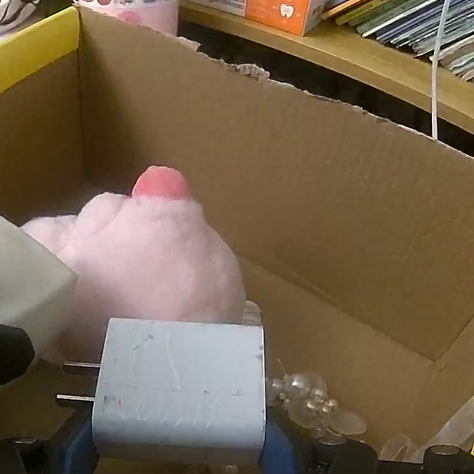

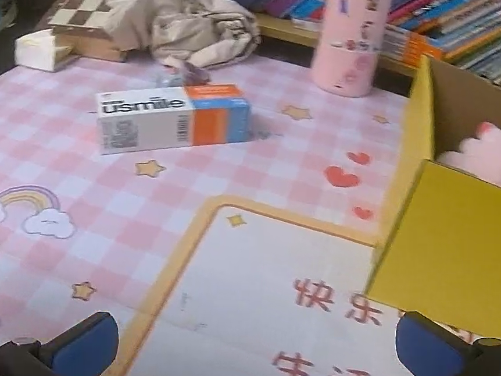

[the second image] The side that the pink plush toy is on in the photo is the right.
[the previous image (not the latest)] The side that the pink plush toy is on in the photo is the left.
